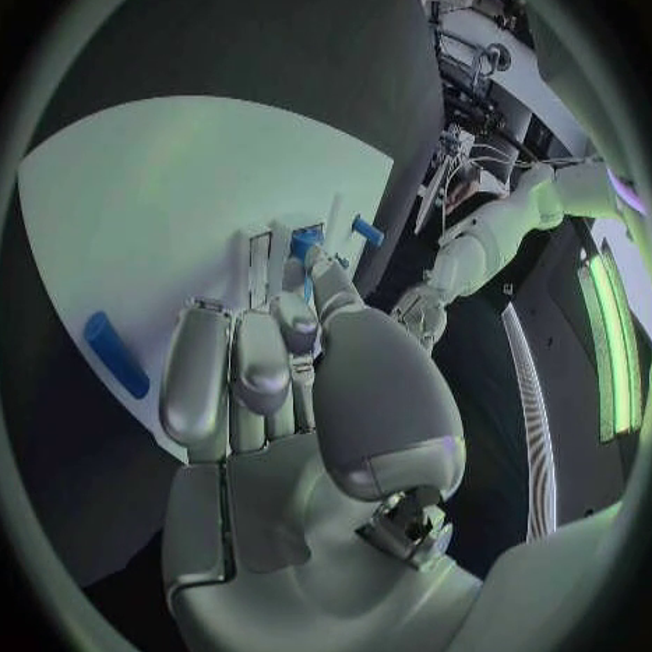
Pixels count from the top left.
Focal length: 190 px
What distance separates the spot at [183, 267] from the spot at [450, 366] (inches)?
56.2
What's the range from the camera to the spot at [158, 253] (inches)?
2.8
What is the distance between the camera and the spot at [183, 267] (inches)?
3.5
I'm trying to tell which is farther from the camera, the spot at [279, 204] or the spot at [360, 182].
spot at [360, 182]
What's the length of the vector from the spot at [458, 327] to the spot at [279, 204] (inches)?
69.4
